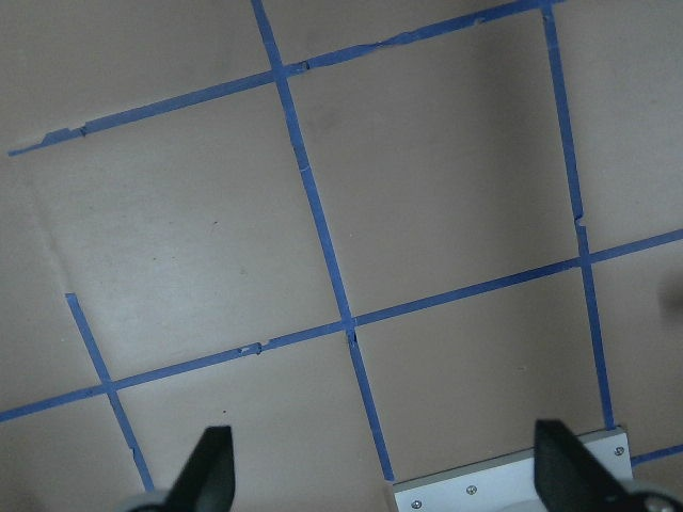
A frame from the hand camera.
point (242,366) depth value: 493 mm
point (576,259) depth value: 479 mm
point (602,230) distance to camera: 473 mm
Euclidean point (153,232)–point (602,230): 422 mm
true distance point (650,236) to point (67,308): 562 mm
